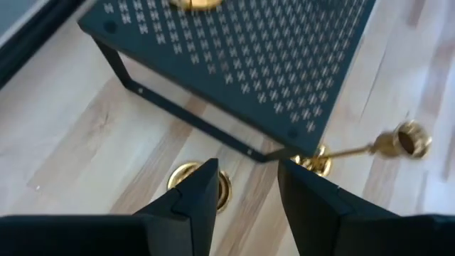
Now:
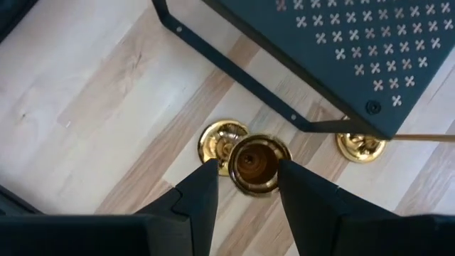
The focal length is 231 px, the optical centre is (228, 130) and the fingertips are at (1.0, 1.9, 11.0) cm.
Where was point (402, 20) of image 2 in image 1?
[302, 70]
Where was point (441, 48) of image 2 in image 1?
[333, 86]
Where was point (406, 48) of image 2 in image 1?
[309, 89]
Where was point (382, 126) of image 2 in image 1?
[302, 146]
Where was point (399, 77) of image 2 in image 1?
[309, 109]
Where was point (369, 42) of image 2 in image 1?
[281, 87]
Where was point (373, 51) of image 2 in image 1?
[286, 94]
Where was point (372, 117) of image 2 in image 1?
[295, 141]
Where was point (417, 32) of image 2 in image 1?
[314, 77]
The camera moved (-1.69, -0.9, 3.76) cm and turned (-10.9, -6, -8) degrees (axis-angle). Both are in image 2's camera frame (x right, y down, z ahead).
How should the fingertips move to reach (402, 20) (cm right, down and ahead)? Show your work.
Match in image 1: (302, 70)
Lens distortion: small
With the camera's turn undone = (302, 70) rotated by (10.9, 6, 8) degrees = (348, 31)
Shift in x = 348 - 402 = -54 px
Pixels from centre = 348 - 228 = 120 px
Depth = (focal length * move right - pixels from centre * move ahead) / shift = (231 * (-1.69) - 120 * 3.76) / (-54) = (-390.39 - 451.2) / (-54) = -841.59 / (-54) = 15.6 cm
Right of the camera: about 11.9 cm
Down from the camera: about -7.6 cm
Offset = (right, down, depth) - fingertips = (11.9, -7.6, 15.6) - (1.0, 1.9, 11.0) = (10.9, -9.5, 4.6) cm
Between the fingers? no
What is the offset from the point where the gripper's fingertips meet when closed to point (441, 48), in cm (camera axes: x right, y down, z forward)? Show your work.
Match in image 1: (333, 86)
Lens distortion: small
With the camera's turn undone = (333, 86) rotated by (10.9, 6, 8) degrees = (379, 53)
Shift in x = 379 - 441 = -62 px
Pixels from centre = 379 - 228 = 151 px
Depth = (focal length * move right - pixels from centre * move ahead) / shift = (231 * (-1.69) - 151 * 3.76) / (-62) = (-390.39 - 567.76) / (-62) = -958.15 / (-62) = 15.5 cm
Right of the camera = (x - centre x) * depth / focal length = (441 - 228) * 15.5 / 231 = 14.3 cm
Down from the camera = (y - centre y) * depth / focal length = (48 - 130) * 15.5 / 231 = -5.5 cm
Offset = (right, down, depth) - fingertips = (14.3, -5.5, 15.5) - (1.0, 1.9, 11.0) = (13.3, -7.4, 4.5) cm
Between the fingers? no
